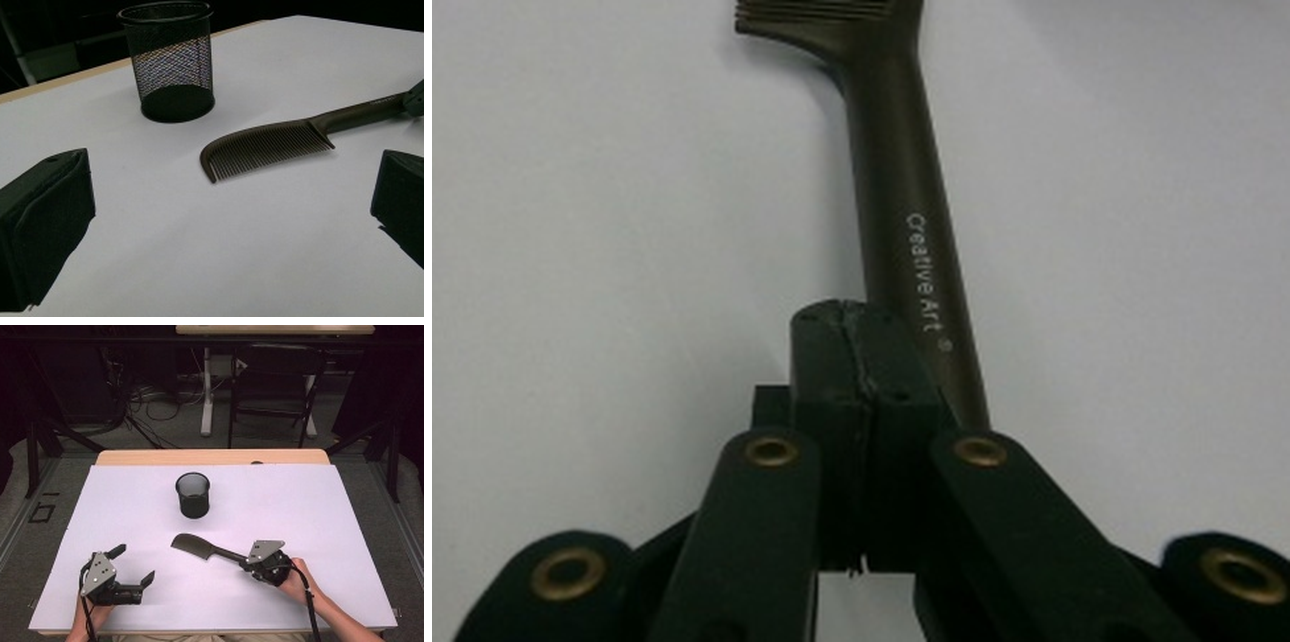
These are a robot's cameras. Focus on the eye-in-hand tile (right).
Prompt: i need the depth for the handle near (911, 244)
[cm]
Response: I'd say 10.7 centimeters.

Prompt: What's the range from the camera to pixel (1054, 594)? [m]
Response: Approximately 0.053 meters.

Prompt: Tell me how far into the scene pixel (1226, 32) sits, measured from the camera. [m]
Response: Close to 0.207 meters.

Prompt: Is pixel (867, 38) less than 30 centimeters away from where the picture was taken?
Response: yes

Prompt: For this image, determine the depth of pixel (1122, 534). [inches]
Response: Looks like 5.0 inches.

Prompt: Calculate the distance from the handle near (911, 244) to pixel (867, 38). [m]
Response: Roughly 0.070 meters in a straight line.

